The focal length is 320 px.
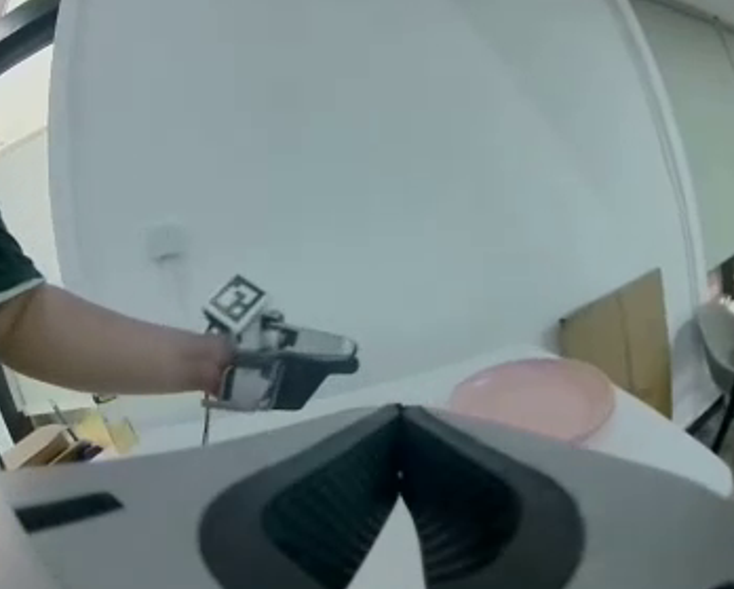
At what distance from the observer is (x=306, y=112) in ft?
2.620

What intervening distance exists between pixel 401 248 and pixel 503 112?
552mm

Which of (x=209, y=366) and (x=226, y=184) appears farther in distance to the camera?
(x=226, y=184)

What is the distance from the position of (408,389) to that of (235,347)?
485 mm

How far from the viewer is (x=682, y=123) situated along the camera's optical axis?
1096 mm

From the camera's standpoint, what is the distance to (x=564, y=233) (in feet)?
2.992

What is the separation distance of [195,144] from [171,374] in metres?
0.703

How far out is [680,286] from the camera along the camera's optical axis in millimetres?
1001

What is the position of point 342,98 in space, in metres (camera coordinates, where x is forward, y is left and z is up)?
(0.801, 0.081, 0.549)

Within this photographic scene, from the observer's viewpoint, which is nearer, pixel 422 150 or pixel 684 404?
pixel 422 150

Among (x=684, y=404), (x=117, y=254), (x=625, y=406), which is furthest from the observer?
(x=684, y=404)

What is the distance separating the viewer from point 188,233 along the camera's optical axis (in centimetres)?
81.4

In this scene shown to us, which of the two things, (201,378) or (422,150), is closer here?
(201,378)

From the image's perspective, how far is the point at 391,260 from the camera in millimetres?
868

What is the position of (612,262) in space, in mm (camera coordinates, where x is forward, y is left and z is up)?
(945, -877, 91)

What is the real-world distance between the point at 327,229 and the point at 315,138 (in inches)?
10.06

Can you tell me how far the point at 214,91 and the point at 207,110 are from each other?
6.0cm

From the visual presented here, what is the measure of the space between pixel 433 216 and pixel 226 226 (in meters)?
0.569

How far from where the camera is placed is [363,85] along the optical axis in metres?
0.801

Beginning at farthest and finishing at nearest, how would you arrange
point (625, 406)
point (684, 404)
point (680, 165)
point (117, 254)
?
point (684, 404)
point (680, 165)
point (117, 254)
point (625, 406)

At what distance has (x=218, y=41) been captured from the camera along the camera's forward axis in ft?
2.434

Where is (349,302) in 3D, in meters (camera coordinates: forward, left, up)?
(0.872, 0.049, -0.024)

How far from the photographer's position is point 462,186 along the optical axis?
863 millimetres
